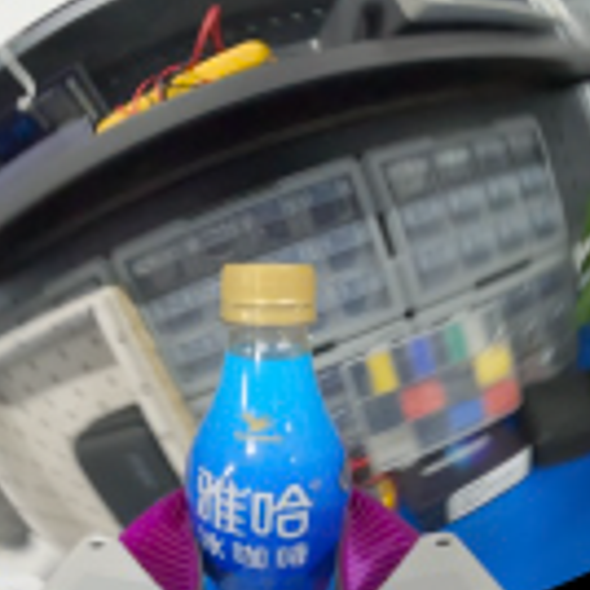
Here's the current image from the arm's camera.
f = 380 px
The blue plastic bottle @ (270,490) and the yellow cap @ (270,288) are 0.053 m apart.
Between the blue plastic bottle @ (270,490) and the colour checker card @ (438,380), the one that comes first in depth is the blue plastic bottle.
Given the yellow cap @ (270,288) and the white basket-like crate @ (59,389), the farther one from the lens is the white basket-like crate.
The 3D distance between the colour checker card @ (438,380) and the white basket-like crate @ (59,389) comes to 0.431 m.
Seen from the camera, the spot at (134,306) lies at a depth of 0.384 m.
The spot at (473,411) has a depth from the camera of 0.388 m.
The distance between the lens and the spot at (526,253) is 0.430 m.
